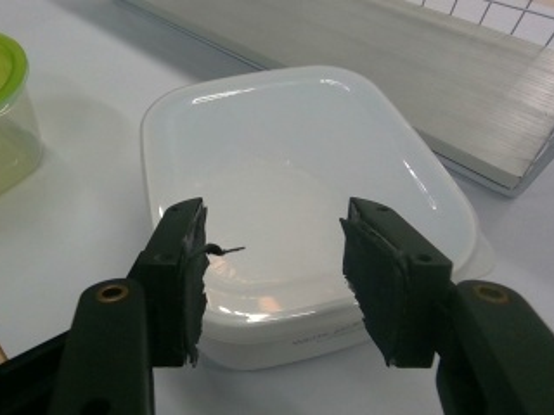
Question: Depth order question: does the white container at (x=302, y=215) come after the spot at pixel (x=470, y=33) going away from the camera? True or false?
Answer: false

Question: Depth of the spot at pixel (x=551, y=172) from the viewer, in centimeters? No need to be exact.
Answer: 25 cm

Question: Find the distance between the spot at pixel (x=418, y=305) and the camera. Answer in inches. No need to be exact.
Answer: 3 in

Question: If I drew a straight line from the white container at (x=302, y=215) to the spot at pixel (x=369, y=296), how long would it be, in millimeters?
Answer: 117 mm

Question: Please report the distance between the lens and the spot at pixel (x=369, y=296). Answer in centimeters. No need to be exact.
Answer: 9 cm

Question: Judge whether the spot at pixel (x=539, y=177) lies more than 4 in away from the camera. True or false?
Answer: true

